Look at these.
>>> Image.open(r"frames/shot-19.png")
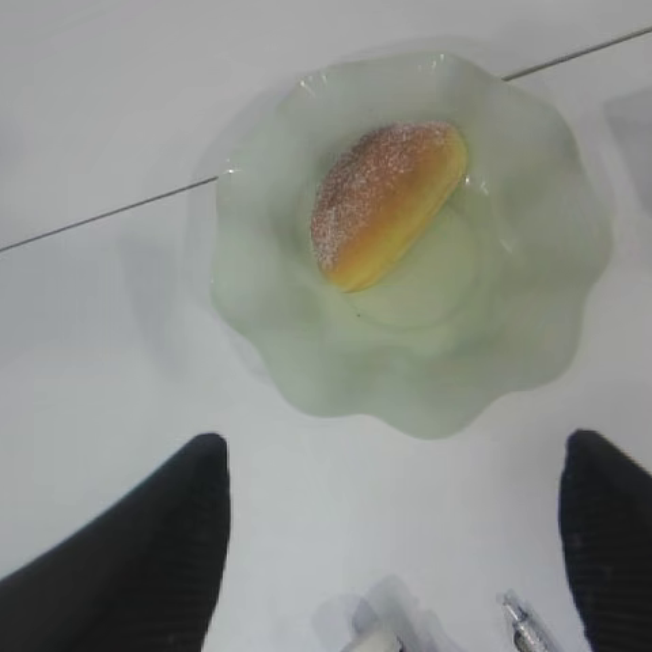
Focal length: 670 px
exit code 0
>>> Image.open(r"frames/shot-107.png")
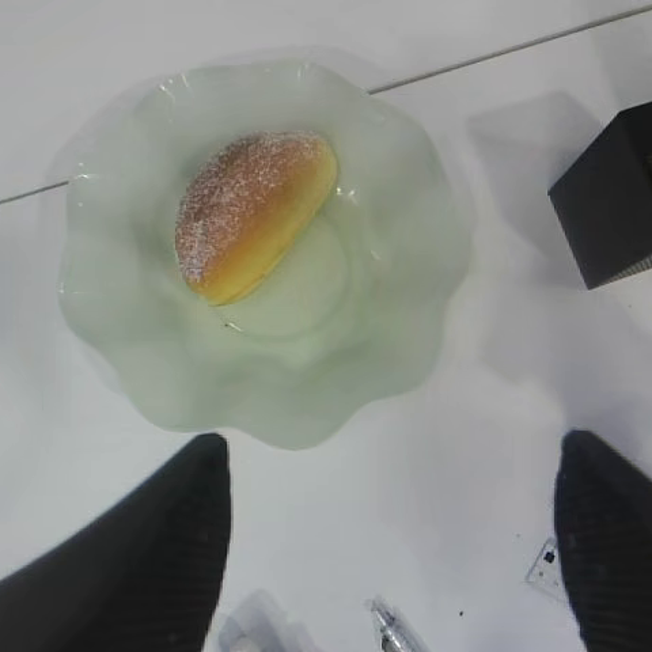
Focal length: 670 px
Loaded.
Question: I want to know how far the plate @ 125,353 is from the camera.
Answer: Maybe 35.1 cm.

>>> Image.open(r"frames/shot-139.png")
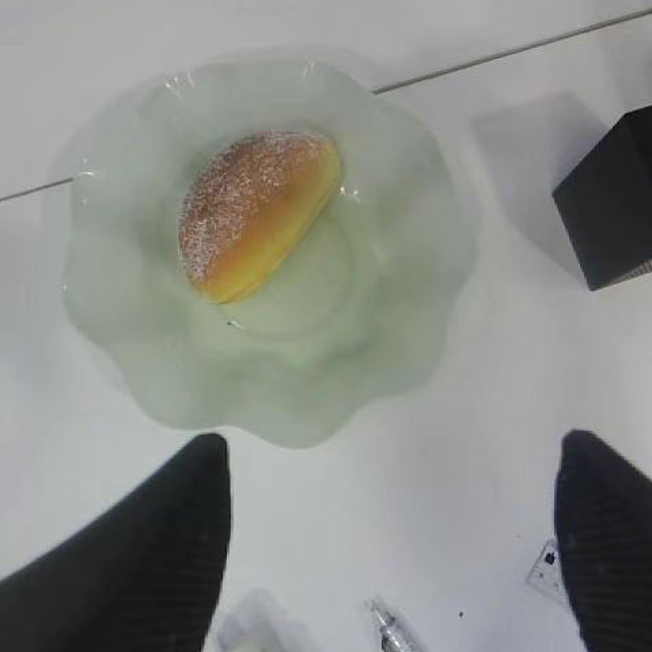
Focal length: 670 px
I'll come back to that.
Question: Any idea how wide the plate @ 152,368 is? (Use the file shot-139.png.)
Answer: It's about 21.7 cm across.

